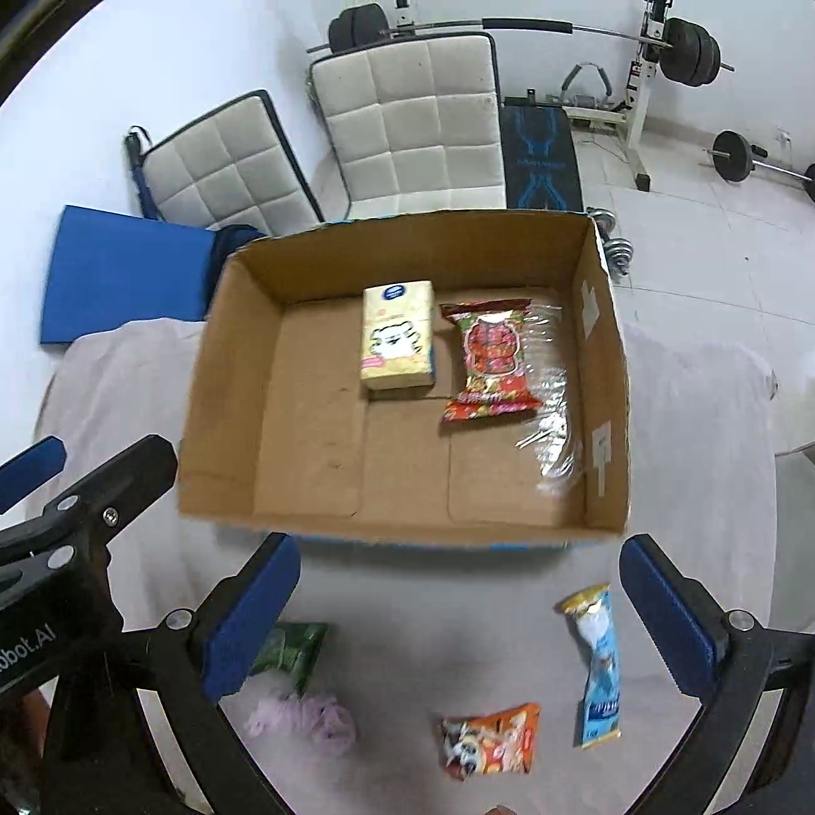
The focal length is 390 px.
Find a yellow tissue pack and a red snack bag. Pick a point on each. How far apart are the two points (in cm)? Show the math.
Yellow tissue pack: at (397, 336), depth ≈ 32.3 cm
Red snack bag: at (493, 358), depth ≈ 32.3 cm
Offset in the image plane ≈ 8.4 cm
Depth offset = 32.3 - 32.3 = 0.0 cm
Distance = sqrt(offset in the image plane^2 + depth offset^2) = sqrt(8.4^2 + 0.0^2) = 8.4 cm
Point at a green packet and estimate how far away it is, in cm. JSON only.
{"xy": [289, 652], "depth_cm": 29.0}
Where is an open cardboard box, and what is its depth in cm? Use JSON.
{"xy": [606, 377], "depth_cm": 26.6}
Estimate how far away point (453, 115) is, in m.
0.64
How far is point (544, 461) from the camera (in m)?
0.33
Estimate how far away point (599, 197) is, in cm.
130.1
